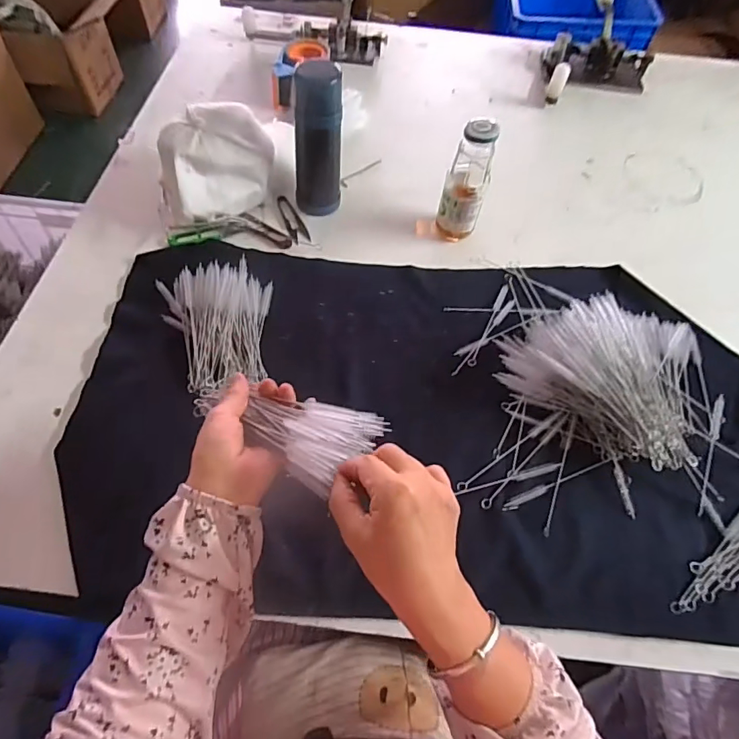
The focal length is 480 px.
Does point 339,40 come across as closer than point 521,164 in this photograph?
No

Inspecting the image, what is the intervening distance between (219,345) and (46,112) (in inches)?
72.09

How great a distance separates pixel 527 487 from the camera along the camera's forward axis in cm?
53.4

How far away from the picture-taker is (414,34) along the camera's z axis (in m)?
1.048

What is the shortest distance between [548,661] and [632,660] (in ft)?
0.545

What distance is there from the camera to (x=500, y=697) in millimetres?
311

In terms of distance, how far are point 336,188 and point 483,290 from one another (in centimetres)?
27.1

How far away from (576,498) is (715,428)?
0.201m

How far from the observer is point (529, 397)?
0.588 m

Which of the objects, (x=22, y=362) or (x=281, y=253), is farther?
(x=281, y=253)

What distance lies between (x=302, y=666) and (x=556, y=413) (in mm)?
391

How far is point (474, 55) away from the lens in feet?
3.408

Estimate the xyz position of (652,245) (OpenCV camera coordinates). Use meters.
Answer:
(0.459, -0.201, 0.810)

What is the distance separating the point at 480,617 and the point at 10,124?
209.8 cm

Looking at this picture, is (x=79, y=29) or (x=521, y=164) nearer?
(x=521, y=164)

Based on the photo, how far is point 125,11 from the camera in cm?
201.6

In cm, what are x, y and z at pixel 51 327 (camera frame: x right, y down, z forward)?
(-40.0, -5.2, 58.9)

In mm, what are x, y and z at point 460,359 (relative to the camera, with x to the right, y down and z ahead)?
(115, -12, 619)

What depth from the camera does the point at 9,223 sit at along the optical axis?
1035 mm

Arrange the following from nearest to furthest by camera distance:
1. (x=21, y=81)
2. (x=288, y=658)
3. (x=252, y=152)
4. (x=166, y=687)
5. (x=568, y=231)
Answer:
(x=166, y=687) → (x=288, y=658) → (x=252, y=152) → (x=568, y=231) → (x=21, y=81)

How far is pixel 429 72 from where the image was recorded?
0.990 metres

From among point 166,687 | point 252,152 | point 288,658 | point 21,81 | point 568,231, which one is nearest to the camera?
point 166,687

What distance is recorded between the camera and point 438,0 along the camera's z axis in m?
1.725
